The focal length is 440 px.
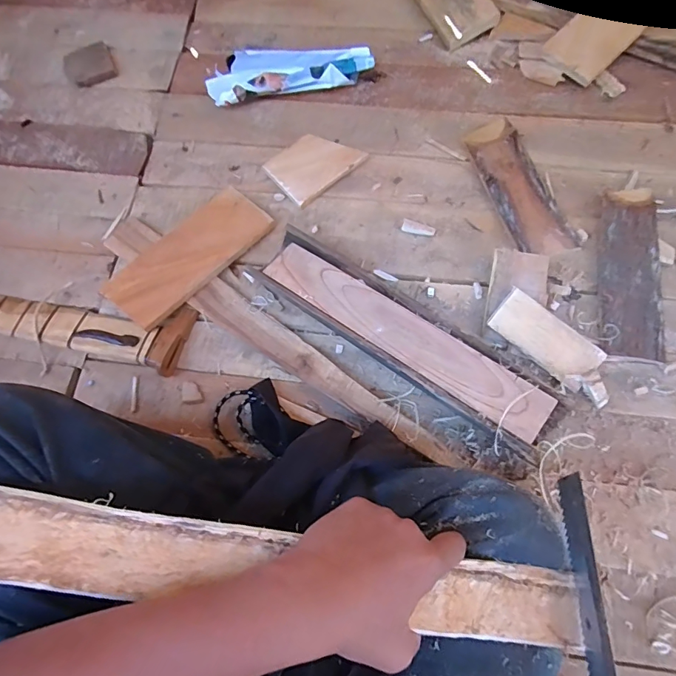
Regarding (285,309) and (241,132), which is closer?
(285,309)

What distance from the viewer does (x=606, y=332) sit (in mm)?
567

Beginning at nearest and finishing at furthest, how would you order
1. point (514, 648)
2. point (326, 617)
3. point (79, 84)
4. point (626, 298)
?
1. point (326, 617)
2. point (514, 648)
3. point (626, 298)
4. point (79, 84)

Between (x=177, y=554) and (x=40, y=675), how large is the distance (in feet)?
0.287

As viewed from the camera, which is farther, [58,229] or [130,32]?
[130,32]

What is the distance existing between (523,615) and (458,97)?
0.737 metres

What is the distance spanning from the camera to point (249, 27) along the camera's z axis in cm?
80.5

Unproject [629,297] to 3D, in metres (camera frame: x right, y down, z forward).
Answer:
(0.379, -0.052, 0.571)

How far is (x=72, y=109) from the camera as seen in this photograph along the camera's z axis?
74.8cm

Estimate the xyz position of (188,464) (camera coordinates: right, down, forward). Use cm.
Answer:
(-13.2, 11.1, 38.7)

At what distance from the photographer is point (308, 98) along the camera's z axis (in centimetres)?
73.5

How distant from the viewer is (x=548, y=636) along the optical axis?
0.307 m

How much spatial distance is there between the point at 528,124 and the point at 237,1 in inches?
23.12

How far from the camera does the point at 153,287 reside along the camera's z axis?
59.5 cm

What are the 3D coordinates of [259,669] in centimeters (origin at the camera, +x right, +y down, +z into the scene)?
(-4.2, 17.9, 23.7)

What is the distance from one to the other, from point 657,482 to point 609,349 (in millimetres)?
164

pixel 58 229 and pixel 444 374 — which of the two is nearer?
pixel 444 374

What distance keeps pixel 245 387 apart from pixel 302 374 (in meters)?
0.077

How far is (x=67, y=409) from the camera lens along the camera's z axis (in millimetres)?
360

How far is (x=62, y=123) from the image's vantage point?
735 millimetres

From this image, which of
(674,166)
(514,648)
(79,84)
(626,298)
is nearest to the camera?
(514,648)

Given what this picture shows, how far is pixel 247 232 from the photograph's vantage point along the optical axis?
63.2 cm

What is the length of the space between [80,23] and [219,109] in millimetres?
367
